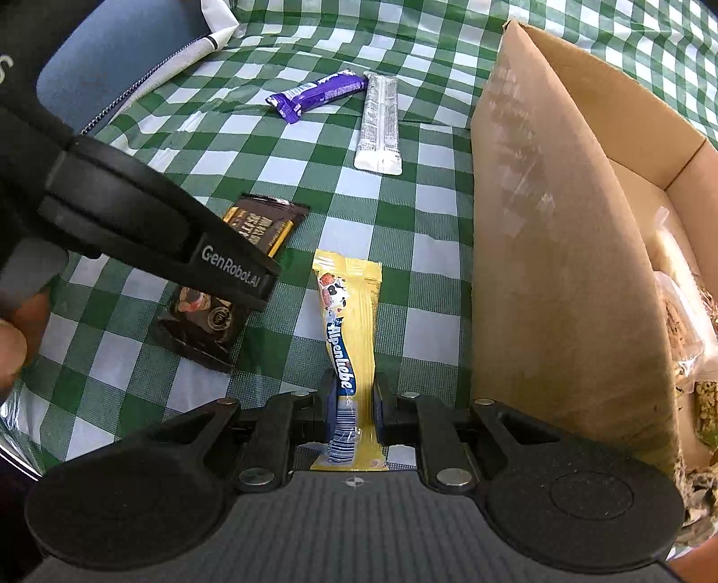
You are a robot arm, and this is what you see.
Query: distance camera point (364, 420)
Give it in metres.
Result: Close to 0.12 m.
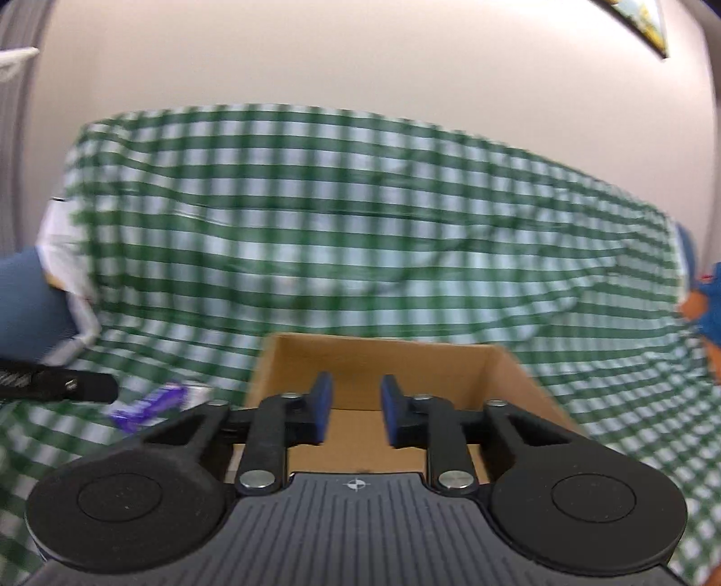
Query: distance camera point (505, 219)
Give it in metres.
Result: Close to 0.64 m.
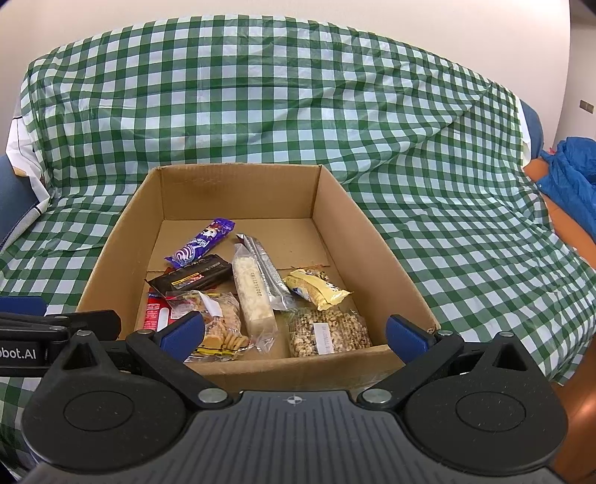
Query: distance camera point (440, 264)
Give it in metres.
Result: Close to 0.49 m.
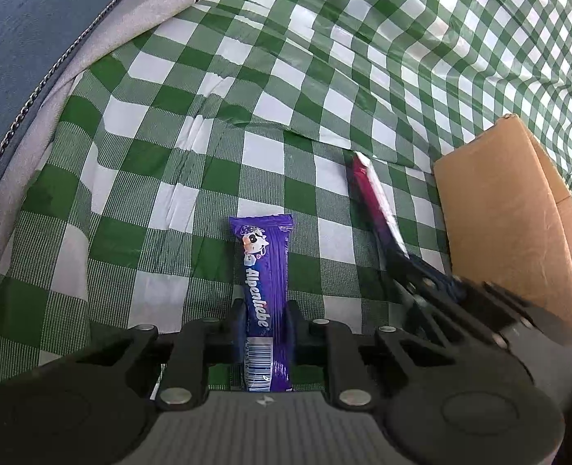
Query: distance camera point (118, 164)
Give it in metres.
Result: Close to 0.17 m.
